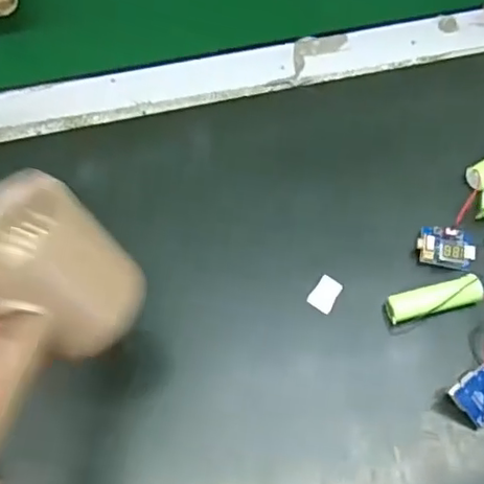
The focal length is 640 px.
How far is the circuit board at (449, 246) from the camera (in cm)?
35.2
